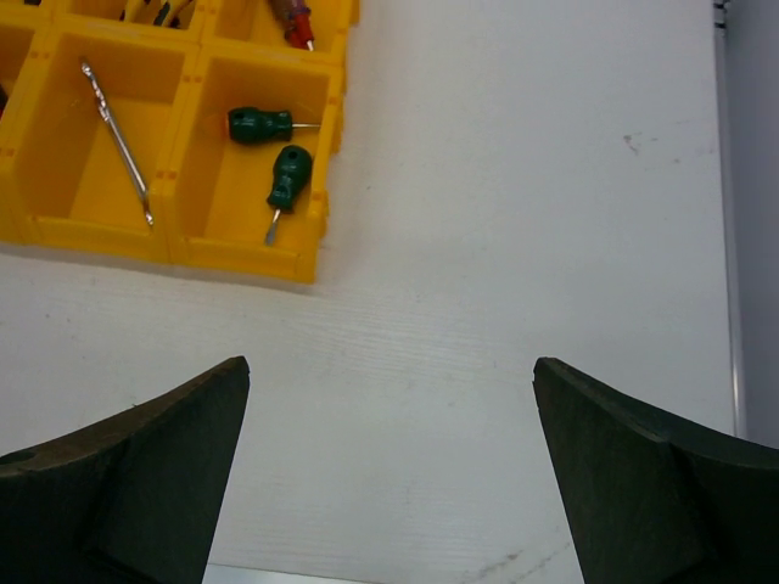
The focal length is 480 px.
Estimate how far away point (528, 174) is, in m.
0.480
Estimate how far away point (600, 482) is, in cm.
10.3
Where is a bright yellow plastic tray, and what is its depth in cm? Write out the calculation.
Position in the image: (185, 146)
Endpoints: (179, 29), (179, 263)
Size in pixels = 263 - 29 = 234 px
Actual size: about 19.5 cm
Depth = focal length * actual size / size in pixels = 480 * 19.5 / 234 = 40.0 cm
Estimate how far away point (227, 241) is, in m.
0.389
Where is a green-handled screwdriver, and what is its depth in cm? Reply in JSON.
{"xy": [293, 167], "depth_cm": 42.4}
